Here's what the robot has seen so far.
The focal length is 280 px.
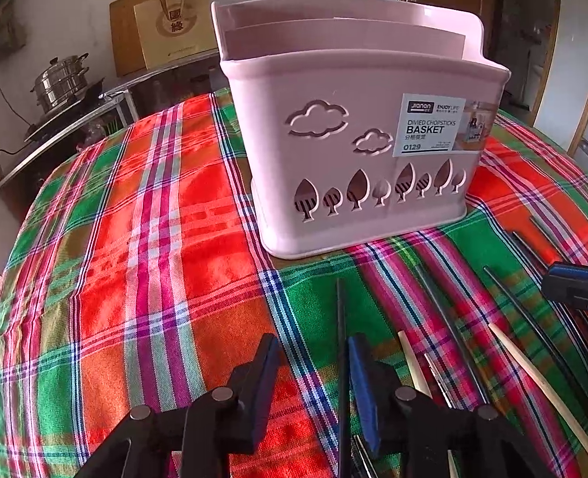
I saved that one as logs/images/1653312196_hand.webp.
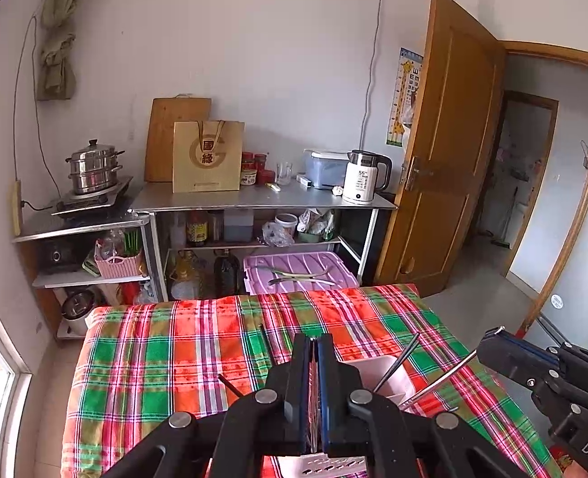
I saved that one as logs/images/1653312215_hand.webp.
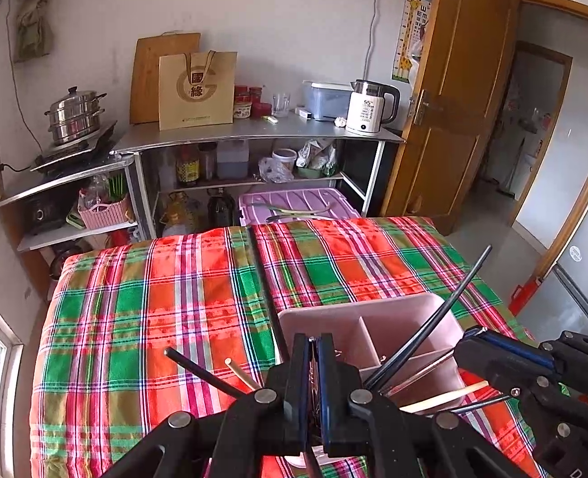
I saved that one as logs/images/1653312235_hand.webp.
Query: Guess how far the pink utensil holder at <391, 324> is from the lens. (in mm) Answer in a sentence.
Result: The camera is 223 mm from the pink utensil holder at <391, 324>.
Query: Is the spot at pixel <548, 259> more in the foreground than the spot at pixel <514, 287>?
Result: yes
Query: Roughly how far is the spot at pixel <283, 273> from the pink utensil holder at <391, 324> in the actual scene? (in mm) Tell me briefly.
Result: Just about 216 mm.
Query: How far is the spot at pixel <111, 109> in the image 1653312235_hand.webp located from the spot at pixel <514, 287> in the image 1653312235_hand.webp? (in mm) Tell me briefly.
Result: Best guess: 2695 mm.
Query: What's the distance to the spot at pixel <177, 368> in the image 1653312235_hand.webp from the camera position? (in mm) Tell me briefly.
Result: Roughly 274 mm from the viewpoint.
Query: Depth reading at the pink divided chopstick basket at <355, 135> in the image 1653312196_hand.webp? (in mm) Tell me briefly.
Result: 114 mm or so.
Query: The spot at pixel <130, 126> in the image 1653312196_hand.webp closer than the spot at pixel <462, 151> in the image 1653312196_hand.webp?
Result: no
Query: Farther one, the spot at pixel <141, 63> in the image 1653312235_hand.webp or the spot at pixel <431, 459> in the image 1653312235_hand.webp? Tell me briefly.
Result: Looks like the spot at pixel <141, 63> in the image 1653312235_hand.webp.
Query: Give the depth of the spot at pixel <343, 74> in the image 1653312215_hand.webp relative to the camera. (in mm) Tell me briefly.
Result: Somewhere near 1371 mm.
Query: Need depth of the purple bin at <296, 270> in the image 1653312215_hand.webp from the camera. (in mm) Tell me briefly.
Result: 1408 mm or so.
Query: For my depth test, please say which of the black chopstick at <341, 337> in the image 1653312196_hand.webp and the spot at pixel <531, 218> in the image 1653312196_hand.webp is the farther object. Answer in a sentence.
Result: I think the spot at pixel <531, 218> in the image 1653312196_hand.webp.
